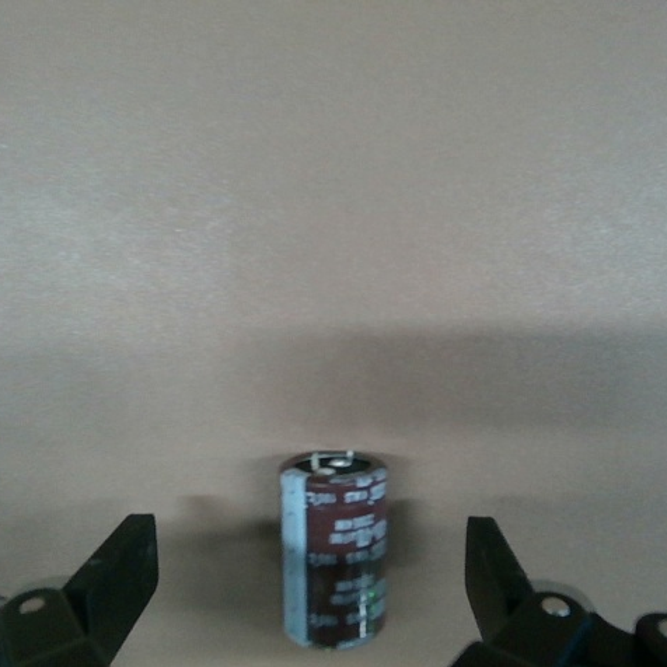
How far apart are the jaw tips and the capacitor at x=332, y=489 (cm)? 3.5
